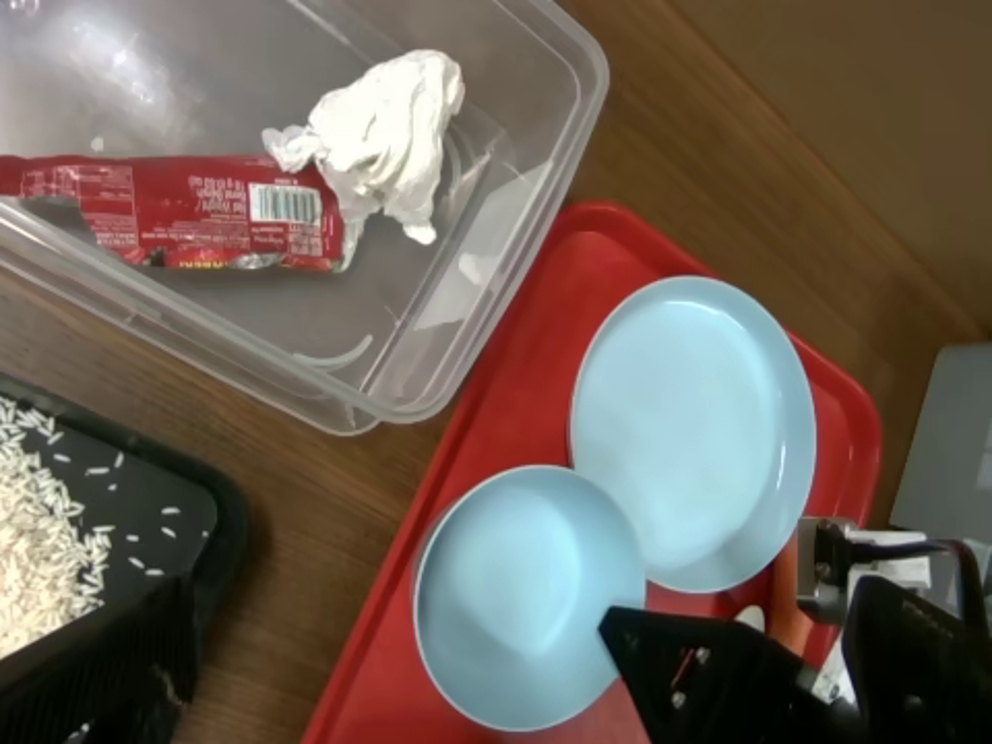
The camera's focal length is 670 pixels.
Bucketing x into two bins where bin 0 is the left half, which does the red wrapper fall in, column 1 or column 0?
column 0
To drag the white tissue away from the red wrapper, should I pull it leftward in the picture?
no
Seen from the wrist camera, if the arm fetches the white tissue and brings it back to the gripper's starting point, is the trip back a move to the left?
no
